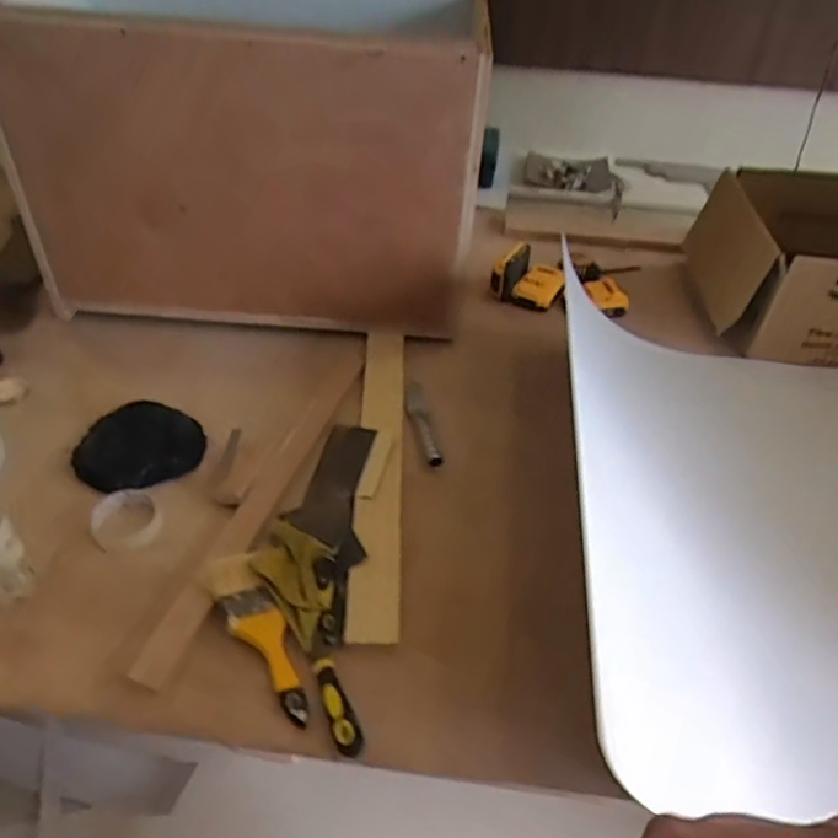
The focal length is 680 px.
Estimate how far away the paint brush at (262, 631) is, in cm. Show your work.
Edge pixels: (215, 560), (307, 725)
Physical span across the line of sight: about 20.8 cm
Apparent span = sqrt((307 - 215)^2 + (725 - 560)^2) = 189 px
Distance = focal length * physical span / apparent span = 680 * 20.8 / 189 = 74.8 cm
